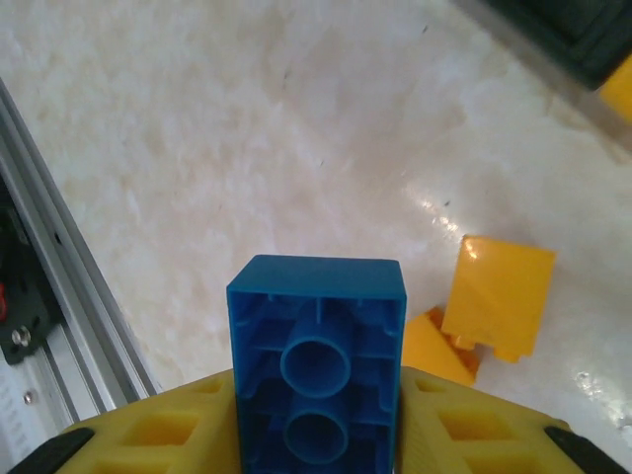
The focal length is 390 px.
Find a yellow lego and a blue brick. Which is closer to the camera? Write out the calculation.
Yellow lego: pixel (495, 310), depth ≈ 14.1 cm
Blue brick: pixel (317, 323), depth ≈ 7.1 cm
Compare the depths: 7.1 < 14.1
Answer: blue brick
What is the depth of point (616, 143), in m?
0.155
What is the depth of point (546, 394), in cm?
15.9
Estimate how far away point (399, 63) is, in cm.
19.7
